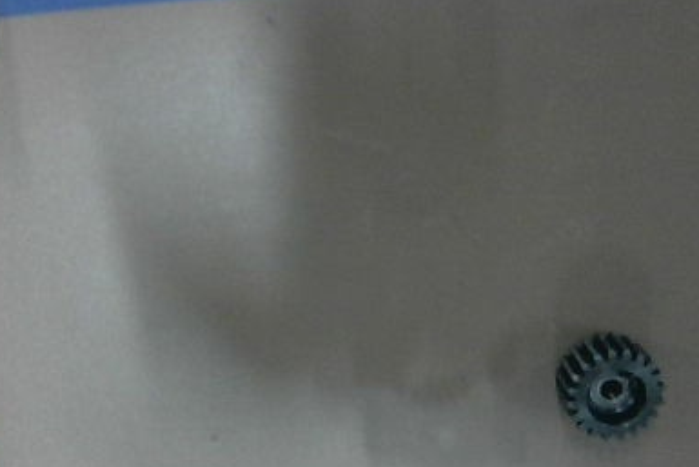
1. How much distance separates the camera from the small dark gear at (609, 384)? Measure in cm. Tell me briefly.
18.8cm from the camera.
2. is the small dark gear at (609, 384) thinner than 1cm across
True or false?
false
